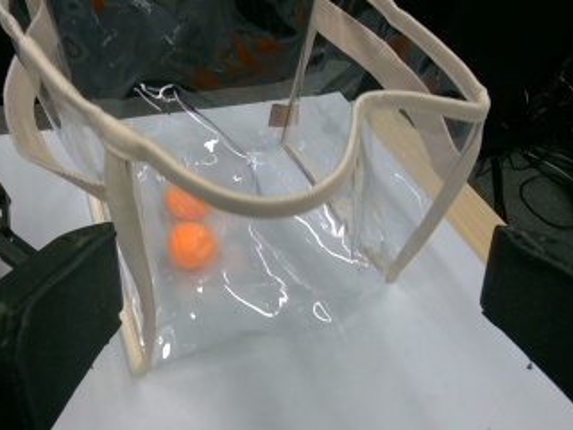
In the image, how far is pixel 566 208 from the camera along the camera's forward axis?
4.985ft

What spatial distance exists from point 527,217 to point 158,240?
4.848 feet

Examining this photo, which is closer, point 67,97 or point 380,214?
point 67,97

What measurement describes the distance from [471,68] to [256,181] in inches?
50.56

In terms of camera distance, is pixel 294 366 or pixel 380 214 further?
pixel 380 214

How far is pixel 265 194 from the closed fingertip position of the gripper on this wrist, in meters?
0.30

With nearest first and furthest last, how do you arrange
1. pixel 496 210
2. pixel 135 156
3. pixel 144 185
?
1. pixel 135 156
2. pixel 144 185
3. pixel 496 210

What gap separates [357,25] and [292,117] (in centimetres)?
14.8

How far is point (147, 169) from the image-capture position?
38.9 cm

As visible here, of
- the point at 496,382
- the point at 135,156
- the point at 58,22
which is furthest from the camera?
the point at 496,382

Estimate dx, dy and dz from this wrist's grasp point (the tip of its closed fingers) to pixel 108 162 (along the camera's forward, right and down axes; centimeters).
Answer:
(1.8, -6.5, -2.4)

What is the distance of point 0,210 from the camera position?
22.2 centimetres

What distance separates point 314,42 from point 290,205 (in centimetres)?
27.8

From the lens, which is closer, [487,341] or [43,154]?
[43,154]

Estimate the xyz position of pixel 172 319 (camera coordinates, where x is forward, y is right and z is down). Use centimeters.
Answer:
(30.3, -9.0, 8.3)

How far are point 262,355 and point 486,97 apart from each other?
0.759 feet

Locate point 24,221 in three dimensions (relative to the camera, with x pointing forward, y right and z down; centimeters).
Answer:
(32.9, -23.0, 0.6)

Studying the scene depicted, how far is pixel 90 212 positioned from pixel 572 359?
36.2 centimetres

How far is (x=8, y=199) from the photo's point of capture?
8.86 inches

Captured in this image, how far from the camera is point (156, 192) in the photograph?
14.74 inches

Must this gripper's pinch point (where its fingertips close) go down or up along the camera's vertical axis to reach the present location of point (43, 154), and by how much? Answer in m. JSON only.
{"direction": "up", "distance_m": 0.036}

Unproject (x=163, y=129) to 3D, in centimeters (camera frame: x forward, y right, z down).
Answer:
(42.2, -13.5, -9.4)

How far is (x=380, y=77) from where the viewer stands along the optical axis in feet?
0.98

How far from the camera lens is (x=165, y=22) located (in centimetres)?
32.9

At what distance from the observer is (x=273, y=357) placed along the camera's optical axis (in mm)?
304

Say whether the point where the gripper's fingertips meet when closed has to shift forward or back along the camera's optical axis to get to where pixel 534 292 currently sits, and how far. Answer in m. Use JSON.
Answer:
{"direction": "back", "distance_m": 0.034}

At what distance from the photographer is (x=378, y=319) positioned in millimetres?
344
